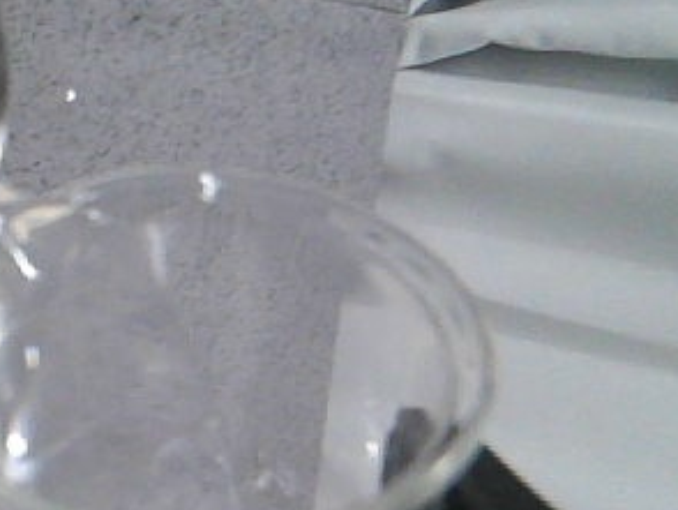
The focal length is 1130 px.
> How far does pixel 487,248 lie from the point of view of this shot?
23.0 inches
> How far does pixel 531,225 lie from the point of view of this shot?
22.4 inches
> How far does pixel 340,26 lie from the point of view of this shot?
20.5 inches
